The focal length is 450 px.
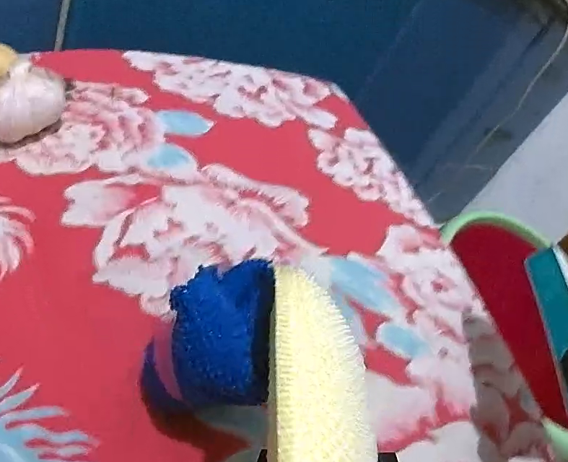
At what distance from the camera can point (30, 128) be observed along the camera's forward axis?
0.724 ft

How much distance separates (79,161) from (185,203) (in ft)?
0.222

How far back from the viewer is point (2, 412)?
0.127 metres

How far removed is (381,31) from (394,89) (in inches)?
5.68

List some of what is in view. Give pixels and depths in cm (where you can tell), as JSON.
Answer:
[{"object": "red floral table", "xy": [18, 361], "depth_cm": 14.3}, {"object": "pale yellow mesh sponge", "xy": [317, 433]}, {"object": "blue cloth", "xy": [220, 346], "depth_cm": 11.1}]

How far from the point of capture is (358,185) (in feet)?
1.025

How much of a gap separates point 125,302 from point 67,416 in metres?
0.056

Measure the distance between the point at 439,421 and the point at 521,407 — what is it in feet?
0.235

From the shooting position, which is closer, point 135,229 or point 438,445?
point 438,445

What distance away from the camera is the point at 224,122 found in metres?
0.307

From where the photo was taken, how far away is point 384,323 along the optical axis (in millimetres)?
226

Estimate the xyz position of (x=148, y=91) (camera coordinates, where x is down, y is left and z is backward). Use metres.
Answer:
(-0.106, 0.098, -0.306)

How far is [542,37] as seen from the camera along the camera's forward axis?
0.797m

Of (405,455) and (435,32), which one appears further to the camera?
(435,32)

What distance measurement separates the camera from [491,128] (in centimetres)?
103.7

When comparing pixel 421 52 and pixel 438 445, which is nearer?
pixel 438 445

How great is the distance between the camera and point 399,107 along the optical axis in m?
0.799

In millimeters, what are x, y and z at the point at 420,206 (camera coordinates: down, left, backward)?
(-22, -102, -329)
